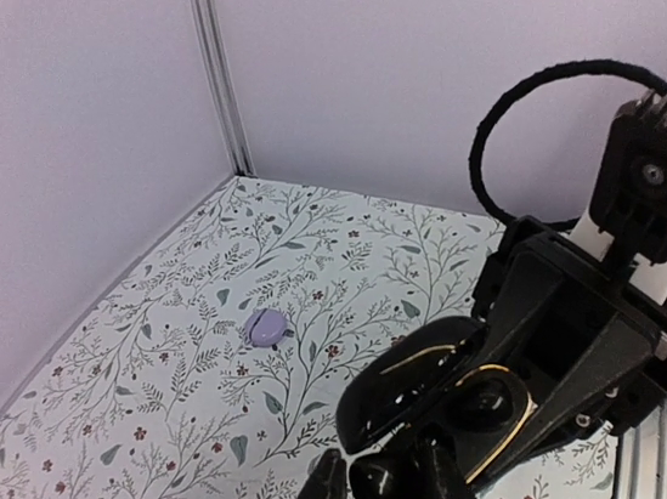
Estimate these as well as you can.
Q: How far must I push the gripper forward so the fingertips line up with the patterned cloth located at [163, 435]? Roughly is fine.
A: 19 centimeters
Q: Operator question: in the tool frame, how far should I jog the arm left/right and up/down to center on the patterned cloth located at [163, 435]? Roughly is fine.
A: Left by 24 centimeters, down by 25 centimeters
